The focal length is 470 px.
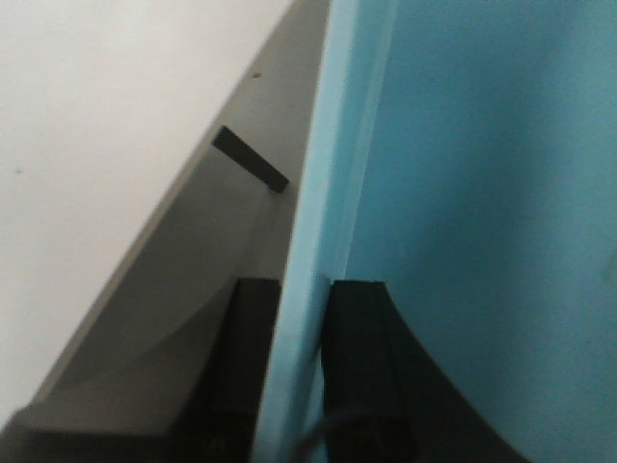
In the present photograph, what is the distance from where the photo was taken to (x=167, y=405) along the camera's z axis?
0.063m

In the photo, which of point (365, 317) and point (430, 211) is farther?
point (430, 211)

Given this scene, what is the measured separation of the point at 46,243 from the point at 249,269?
2.312 ft

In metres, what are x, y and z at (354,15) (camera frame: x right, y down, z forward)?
(0.013, -0.044, 0.107)

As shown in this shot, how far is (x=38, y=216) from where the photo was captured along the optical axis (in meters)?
0.302

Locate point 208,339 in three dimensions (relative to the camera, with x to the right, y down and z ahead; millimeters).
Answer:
(-16, 23, 86)

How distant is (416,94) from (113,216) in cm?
19.7

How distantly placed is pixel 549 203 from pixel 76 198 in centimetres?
26.6

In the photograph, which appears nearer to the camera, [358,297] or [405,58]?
[358,297]

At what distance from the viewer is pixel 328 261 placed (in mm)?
114

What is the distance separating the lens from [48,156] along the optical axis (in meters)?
0.309

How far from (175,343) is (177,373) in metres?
0.012

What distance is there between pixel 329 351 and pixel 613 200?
0.550 feet

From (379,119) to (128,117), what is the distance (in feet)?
0.571

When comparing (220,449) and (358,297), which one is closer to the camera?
(220,449)

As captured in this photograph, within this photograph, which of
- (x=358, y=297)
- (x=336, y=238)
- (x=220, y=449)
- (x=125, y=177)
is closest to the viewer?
(x=220, y=449)

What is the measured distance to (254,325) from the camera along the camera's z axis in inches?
3.78

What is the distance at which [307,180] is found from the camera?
0.104 metres

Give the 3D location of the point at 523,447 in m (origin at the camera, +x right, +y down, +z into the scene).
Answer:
(0.086, 0.089, 0.180)

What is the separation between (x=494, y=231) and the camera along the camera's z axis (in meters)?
0.202

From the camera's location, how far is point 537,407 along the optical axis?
18.3 cm

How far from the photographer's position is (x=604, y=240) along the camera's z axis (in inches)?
7.72

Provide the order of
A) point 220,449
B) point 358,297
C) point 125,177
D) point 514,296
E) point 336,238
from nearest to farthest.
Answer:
point 220,449 < point 358,297 < point 336,238 < point 514,296 < point 125,177
